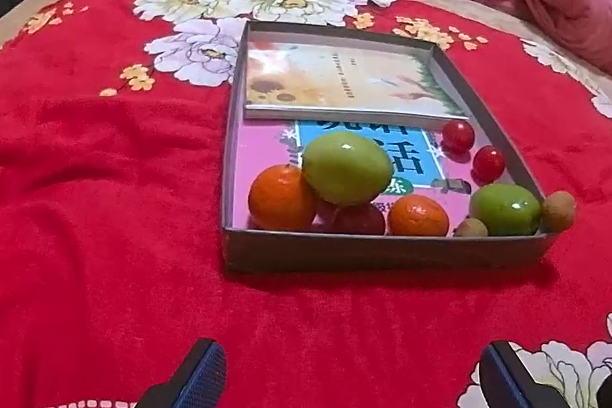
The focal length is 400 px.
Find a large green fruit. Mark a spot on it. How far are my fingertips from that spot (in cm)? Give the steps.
Where the fingertips would meet: at (356, 343), depth: about 13.1 cm
Large green fruit: at (348, 170), depth: about 21.1 cm
Ahead = object depth - fingertip depth = 21.1 - 13.1 = 8.0 cm
Right of the fingertips: about -0.4 cm
Down from the fingertips: about -7.1 cm
Straight-line distance = sqrt(ahead^2 + right^2 + down^2) = sqrt(8.0^2 + (-0.4)^2 + (-7.1)^2) = 10.7 cm
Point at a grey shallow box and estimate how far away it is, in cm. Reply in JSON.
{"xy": [254, 252], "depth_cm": 21.5}
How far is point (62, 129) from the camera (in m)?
0.26
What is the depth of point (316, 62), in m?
0.38
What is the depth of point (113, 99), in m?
0.28
